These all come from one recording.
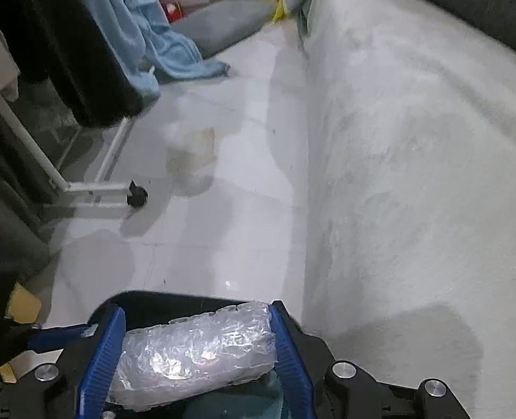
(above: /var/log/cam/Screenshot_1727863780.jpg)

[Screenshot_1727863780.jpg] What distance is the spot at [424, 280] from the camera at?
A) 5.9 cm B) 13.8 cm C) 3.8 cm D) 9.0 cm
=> B) 13.8 cm
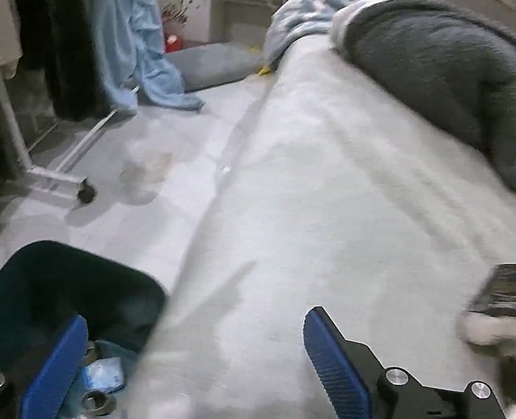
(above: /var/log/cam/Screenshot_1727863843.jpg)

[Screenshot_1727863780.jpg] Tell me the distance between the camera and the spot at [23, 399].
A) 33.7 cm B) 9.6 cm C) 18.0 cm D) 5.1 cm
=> D) 5.1 cm
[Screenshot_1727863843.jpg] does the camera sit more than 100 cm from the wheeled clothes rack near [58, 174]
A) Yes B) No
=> B) No
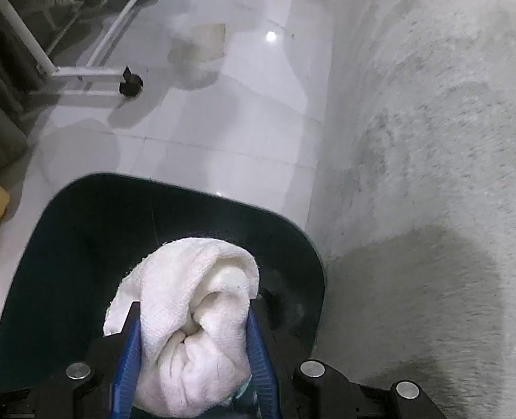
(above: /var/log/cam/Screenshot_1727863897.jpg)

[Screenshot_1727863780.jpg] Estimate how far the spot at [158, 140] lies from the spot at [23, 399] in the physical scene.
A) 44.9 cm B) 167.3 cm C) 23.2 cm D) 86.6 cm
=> D) 86.6 cm
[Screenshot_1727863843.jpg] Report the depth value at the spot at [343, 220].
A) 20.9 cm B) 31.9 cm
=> A) 20.9 cm
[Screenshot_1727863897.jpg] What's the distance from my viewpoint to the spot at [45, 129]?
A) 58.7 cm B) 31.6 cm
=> A) 58.7 cm
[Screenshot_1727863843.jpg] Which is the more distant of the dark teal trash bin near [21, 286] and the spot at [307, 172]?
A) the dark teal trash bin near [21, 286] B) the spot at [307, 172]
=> A) the dark teal trash bin near [21, 286]
